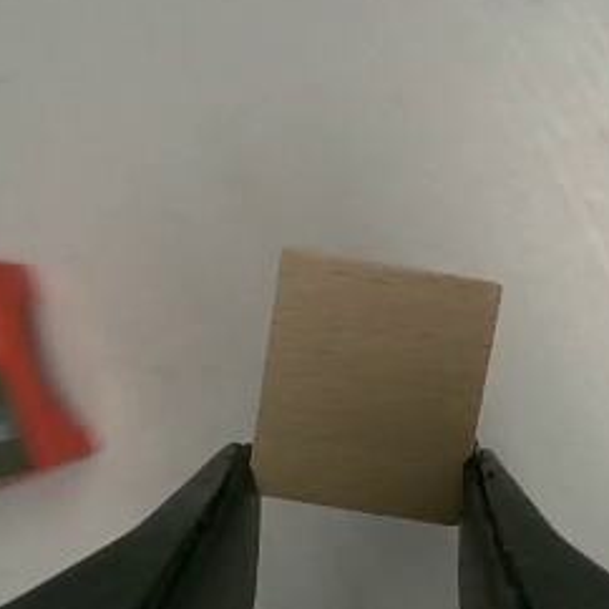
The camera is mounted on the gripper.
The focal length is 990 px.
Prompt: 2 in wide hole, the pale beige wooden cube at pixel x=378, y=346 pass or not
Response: Yes.

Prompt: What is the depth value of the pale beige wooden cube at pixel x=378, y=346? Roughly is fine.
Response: 5 in.

